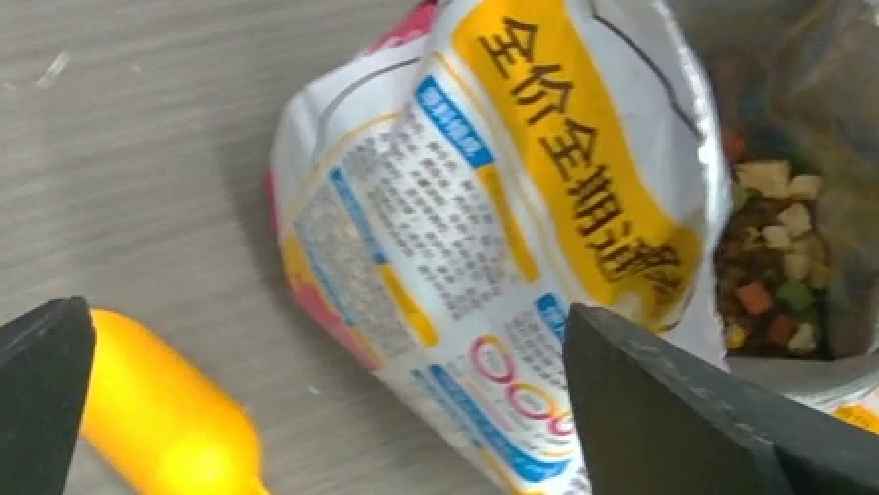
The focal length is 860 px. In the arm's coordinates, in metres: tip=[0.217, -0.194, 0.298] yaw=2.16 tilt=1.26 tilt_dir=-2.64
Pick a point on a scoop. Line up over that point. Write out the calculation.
Scoop: at (169, 430)
Going straight down, the gripper lands at: (178, 465)
Error right in the image ~ -0.006 m
Error up in the image ~ 0.015 m
Image right, in the arm's axes = (cos(yaw), sin(yaw)) = (cos(2.16), sin(2.16)) = (-0.556, 0.831)
Image up, in the arm's axes = (-sin(yaw), cos(yaw)) = (-0.831, -0.556)
Move = error right * image right + error up * image up = -0.006 * (-0.556, 0.831) + 0.015 * (-0.831, -0.556) = (-0.009, -0.013) m
Goal = tip + move = (0.217, -0.194) + (-0.009, -0.013) = (0.208, -0.207) m
Distance to move = sqrt((-0.009)**2 + (-0.013)**2) = 0.016 m
Already lined up (within 0.02 m)? 0.016 < 0.02, so yes
